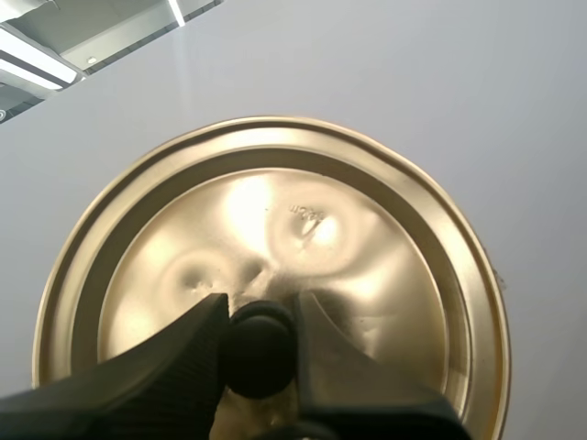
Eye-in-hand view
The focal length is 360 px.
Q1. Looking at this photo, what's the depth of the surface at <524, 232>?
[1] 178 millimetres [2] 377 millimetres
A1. [2] 377 millimetres

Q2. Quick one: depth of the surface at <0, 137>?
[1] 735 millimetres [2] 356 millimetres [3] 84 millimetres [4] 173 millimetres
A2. [2] 356 millimetres

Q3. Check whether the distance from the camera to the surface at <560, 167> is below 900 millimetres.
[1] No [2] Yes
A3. [2] Yes

